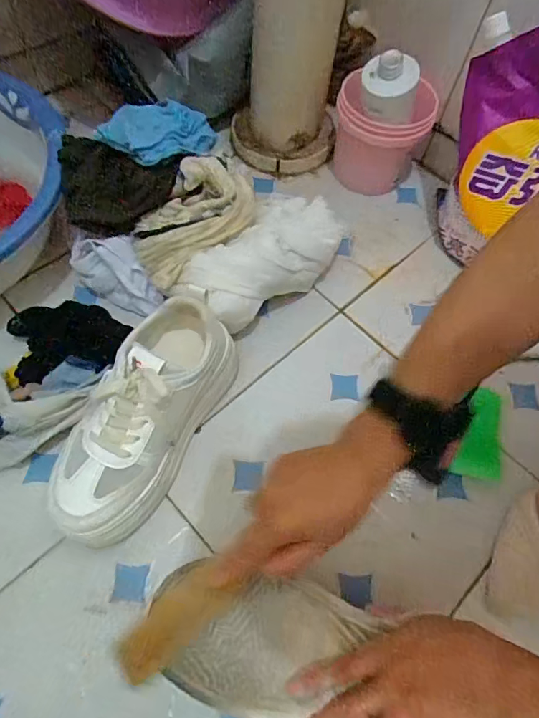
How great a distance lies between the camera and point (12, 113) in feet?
1.895

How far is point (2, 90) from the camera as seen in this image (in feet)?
1.887

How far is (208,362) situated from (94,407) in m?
0.110

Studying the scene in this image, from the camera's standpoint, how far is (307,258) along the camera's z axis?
0.528 meters

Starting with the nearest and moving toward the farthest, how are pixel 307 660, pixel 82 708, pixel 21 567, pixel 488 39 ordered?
1. pixel 307 660
2. pixel 82 708
3. pixel 21 567
4. pixel 488 39

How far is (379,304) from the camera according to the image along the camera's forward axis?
58.9 centimetres

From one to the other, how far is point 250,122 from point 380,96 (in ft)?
0.754

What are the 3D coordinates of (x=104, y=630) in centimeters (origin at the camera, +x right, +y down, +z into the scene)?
(-14.6, 23.9, 41.1)

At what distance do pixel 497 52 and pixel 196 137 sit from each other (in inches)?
12.77

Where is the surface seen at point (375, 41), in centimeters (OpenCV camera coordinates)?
(15.1, -45.4, 66.7)

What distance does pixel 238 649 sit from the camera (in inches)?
14.03

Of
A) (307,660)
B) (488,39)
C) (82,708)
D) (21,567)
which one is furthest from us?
(488,39)

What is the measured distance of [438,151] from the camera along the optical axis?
668 mm

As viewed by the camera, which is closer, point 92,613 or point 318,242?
point 92,613

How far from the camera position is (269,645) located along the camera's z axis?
0.356 meters

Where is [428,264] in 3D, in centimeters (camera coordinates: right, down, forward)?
(21.3, -12.7, 62.4)

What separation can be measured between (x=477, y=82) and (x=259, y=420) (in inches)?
17.00

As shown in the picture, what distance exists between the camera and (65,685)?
393mm

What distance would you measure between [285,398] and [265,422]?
0.121 feet

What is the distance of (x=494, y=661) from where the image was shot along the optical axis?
288mm

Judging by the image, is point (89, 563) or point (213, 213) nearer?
point (89, 563)

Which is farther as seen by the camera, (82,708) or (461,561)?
(461,561)

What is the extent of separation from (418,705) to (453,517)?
19.8cm
